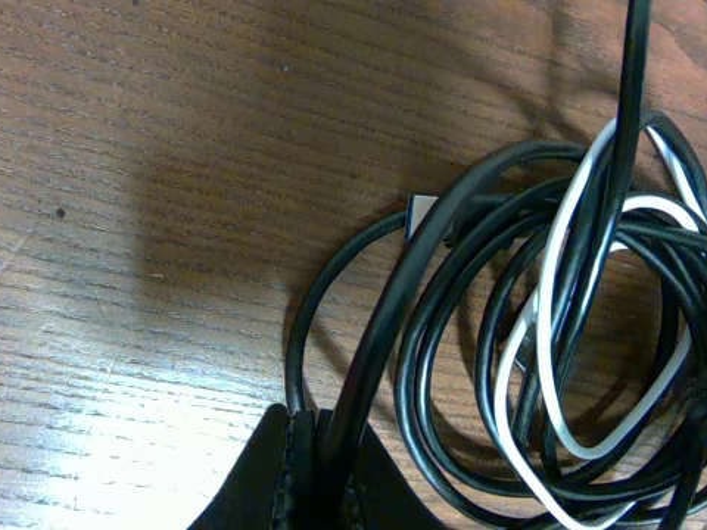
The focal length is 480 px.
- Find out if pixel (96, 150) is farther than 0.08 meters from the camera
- Yep.
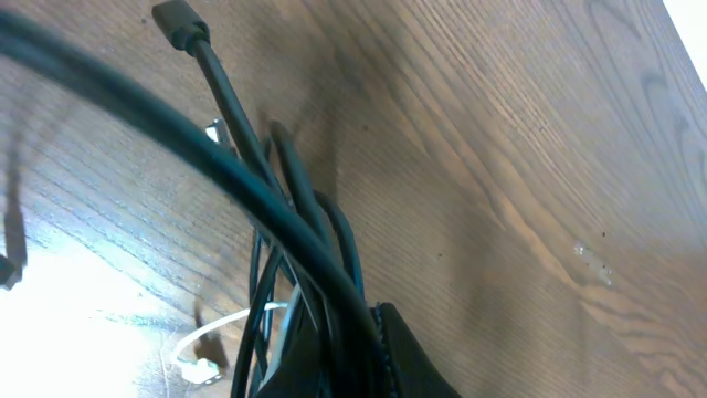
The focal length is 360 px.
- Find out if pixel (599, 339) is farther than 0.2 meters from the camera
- Yep.
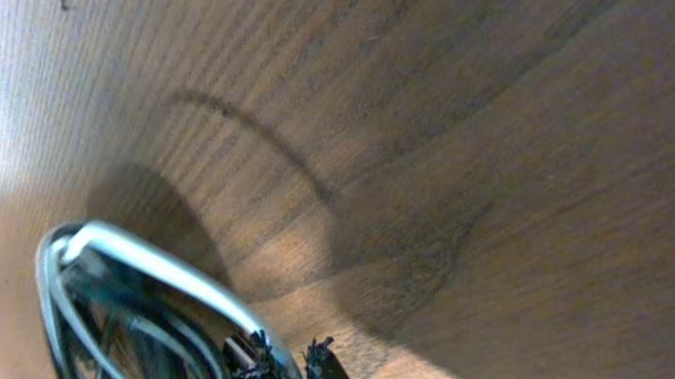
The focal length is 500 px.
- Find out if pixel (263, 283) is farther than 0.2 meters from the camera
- Nope.
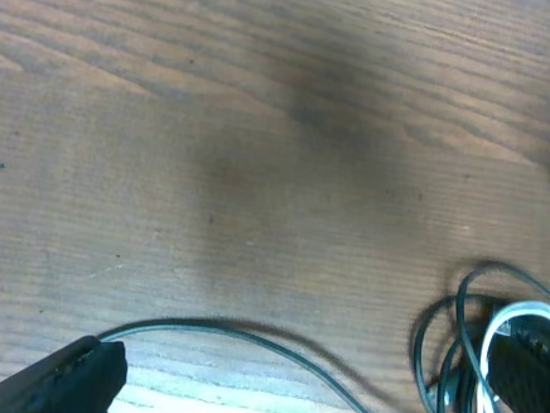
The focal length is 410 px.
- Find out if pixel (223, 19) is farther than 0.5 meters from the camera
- Nope.
